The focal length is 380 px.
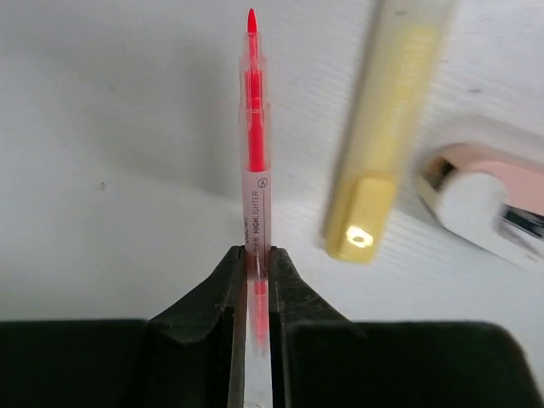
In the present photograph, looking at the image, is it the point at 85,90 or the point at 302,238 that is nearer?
the point at 85,90

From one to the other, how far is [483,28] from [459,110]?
30 mm

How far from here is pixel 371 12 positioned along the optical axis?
137mm

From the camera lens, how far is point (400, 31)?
5.24 inches

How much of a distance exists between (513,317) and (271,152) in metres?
0.16

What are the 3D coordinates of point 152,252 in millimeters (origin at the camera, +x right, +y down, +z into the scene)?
(-59, 24, 186)

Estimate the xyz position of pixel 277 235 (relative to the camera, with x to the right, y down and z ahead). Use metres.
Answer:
(0.003, 0.015, 0.180)

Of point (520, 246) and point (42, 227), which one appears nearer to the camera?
point (520, 246)

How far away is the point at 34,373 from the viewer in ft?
0.10

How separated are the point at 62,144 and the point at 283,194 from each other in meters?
0.10

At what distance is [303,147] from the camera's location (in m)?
0.16

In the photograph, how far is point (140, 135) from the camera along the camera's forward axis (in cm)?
16.0

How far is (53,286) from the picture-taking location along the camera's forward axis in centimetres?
19.7

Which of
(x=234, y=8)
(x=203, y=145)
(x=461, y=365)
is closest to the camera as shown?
(x=461, y=365)

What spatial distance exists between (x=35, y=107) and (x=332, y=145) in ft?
0.41

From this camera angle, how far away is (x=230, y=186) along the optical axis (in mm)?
169

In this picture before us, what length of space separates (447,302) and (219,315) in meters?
0.16

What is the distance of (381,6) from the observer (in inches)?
5.35

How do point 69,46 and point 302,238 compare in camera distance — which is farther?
point 302,238

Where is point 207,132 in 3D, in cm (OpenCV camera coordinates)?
(-2.7, -3.0, 15.9)

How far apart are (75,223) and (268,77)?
0.12 meters

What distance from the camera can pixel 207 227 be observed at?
0.18 meters

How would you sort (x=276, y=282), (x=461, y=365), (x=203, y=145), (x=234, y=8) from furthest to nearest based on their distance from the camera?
1. (x=203, y=145)
2. (x=234, y=8)
3. (x=276, y=282)
4. (x=461, y=365)
